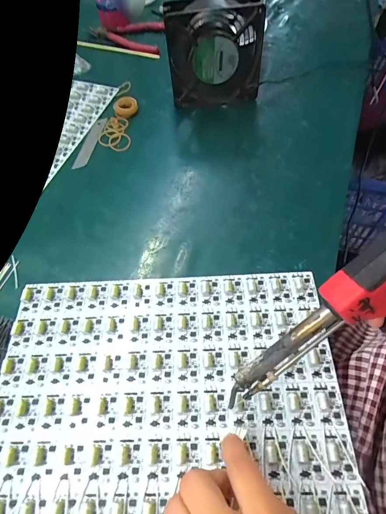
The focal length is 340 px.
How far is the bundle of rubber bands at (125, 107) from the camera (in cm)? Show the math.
Endpoints: (113, 107), (138, 107)
Actual span: about 3.7 cm
Span in pixels = 138 - 113 = 25 px
Depth = focal length * actual span / span in pixels = 340 * 3.7 / 25 = 50.3 cm
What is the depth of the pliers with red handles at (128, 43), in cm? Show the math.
Endpoints: (91, 29), (159, 54)
Actual span: about 12.7 cm
Span in pixels = sqrt((159 - 91)^2 + (54 - 29)^2) = 72 px
Depth = focal length * actual span / span in pixels = 340 * 12.7 / 72 = 60.0 cm
